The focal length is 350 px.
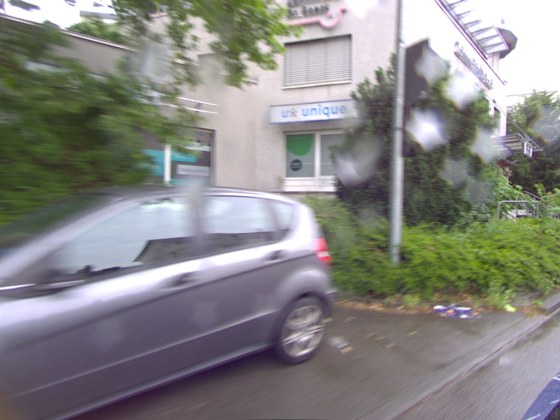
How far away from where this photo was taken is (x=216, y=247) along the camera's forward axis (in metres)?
4.04

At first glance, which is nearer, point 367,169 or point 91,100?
point 91,100

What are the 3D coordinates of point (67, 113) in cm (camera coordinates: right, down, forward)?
(-303, -132, 499)

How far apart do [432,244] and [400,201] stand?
2.83 feet

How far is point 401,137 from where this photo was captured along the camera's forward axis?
6.55 metres

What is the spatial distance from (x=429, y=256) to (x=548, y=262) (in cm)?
231

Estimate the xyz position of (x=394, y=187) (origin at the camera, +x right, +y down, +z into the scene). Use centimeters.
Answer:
(181, -34, 541)

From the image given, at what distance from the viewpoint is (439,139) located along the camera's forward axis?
20.5ft

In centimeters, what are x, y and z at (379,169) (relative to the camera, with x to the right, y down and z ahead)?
(196, -76, 679)

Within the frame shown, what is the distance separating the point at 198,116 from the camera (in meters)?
4.39

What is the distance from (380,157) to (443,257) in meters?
2.27

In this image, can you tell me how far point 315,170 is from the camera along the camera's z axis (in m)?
12.1

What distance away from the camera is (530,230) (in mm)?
6878

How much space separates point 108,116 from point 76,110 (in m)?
0.38

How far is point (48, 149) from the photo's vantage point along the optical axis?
14.8 feet

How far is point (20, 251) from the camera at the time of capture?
6.42 feet

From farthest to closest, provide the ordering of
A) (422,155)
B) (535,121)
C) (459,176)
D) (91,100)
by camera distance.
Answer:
1. (535,121)
2. (459,176)
3. (422,155)
4. (91,100)

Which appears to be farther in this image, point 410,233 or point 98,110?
point 410,233

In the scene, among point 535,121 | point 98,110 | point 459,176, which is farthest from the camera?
point 535,121

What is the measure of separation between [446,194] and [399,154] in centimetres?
175

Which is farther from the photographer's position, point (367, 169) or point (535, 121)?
point (535, 121)

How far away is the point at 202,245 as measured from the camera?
419 centimetres

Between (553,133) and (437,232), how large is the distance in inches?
1051
